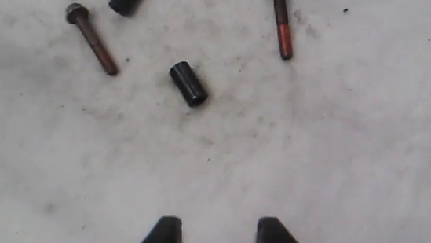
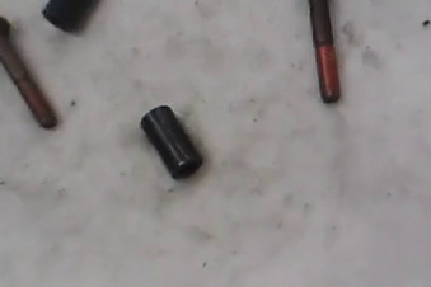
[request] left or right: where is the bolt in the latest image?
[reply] right
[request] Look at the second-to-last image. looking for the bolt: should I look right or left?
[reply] right
